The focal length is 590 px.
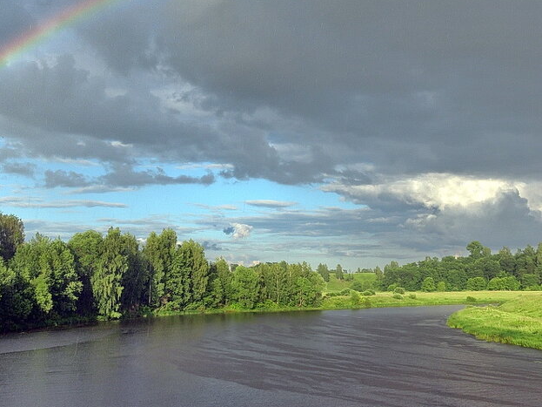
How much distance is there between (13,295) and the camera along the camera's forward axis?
250 ft

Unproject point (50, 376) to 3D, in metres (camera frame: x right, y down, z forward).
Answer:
(-14.19, 11.12, 40.83)

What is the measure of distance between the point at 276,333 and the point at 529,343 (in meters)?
31.3

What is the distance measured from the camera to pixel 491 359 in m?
45.5

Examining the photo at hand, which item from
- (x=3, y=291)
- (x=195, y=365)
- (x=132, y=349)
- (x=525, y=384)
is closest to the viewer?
(x=525, y=384)

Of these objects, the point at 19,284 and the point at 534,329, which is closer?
the point at 534,329

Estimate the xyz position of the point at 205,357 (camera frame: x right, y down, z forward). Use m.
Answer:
(-5.25, 12.67, 50.82)

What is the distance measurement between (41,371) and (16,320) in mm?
40462

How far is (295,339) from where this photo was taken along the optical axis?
218ft

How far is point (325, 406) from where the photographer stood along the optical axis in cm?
2994

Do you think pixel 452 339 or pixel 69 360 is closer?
pixel 69 360

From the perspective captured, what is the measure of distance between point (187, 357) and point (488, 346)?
90.3ft

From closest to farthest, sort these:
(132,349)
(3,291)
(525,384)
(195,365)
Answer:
(525,384) < (195,365) < (132,349) < (3,291)

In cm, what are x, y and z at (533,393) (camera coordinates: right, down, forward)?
(1431, 1028, 3171)

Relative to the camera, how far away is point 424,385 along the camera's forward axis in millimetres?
35080

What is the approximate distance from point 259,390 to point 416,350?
2272cm

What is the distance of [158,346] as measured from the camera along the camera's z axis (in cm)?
6042

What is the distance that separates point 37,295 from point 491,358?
5937 cm

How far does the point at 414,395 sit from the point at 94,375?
858 inches

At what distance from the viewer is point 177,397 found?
33.4 metres

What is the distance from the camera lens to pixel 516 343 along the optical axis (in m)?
55.9

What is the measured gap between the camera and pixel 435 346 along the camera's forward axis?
56.1m

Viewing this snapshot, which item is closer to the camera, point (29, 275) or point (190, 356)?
point (190, 356)
